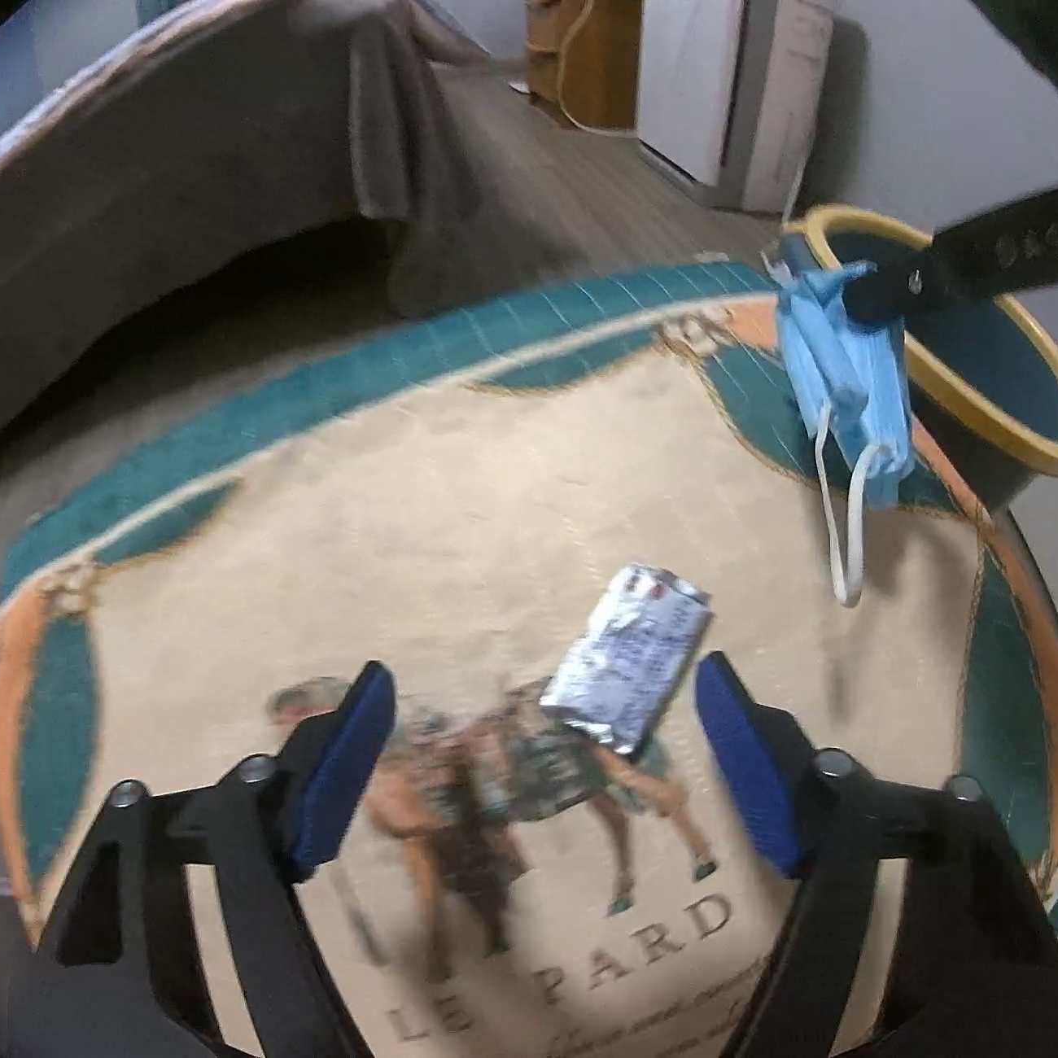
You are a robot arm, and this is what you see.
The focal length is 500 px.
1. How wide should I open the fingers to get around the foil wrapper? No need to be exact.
3 centimetres
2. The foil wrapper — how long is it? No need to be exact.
6 centimetres
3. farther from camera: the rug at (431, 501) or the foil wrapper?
the rug
